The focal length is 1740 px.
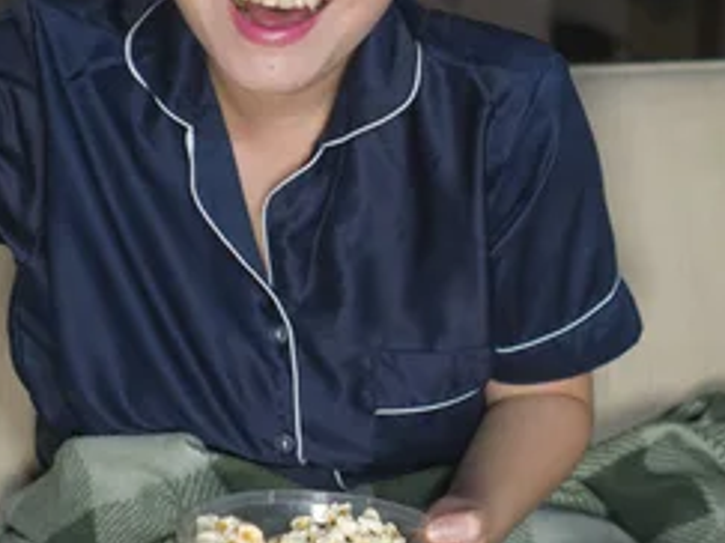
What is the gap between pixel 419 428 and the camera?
150 cm

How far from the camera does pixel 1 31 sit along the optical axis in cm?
148

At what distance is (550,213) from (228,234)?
0.92ft

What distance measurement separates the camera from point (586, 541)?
1.49 m

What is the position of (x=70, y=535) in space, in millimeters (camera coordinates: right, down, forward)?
(-229, 206, 1381)

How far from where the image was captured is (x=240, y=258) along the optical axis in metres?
1.44

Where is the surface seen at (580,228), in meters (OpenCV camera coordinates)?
(0.19, -0.04, 1.50)

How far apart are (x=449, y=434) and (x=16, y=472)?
0.46 metres

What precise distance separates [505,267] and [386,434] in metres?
0.18

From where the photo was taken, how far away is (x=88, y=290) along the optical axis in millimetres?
1462

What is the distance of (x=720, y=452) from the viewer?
163 cm

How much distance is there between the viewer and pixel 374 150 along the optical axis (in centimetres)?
148

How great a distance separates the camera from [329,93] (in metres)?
1.50

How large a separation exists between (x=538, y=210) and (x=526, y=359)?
13 cm

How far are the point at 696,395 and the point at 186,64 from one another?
25.6 inches

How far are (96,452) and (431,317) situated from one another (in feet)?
0.98

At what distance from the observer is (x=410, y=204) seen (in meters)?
1.49

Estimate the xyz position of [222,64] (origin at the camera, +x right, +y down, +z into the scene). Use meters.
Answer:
(-0.11, -0.16, 1.35)
